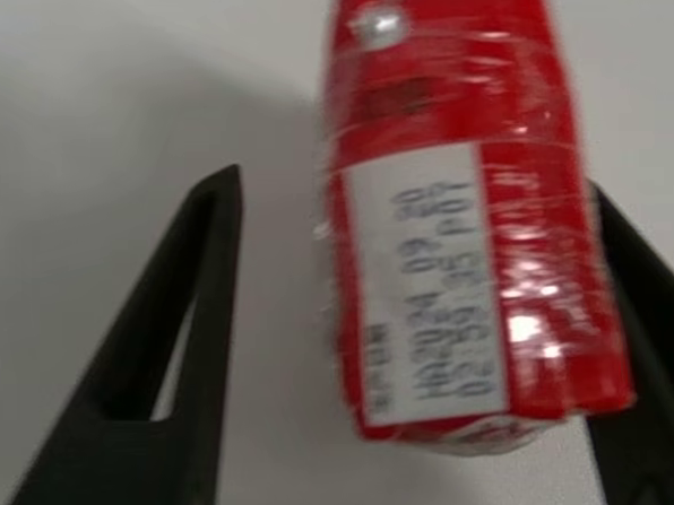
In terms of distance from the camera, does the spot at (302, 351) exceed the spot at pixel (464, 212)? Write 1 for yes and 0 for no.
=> 1
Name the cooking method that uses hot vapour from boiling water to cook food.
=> Steaming
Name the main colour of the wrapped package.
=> Red
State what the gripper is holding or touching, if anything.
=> The gripper doesn't clearly appear to be holding anything, though a shiny wrapped package is between its fingers.
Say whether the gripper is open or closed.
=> Open
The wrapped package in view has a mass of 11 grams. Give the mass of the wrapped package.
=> The wrapped package has a mass of 11 grams.
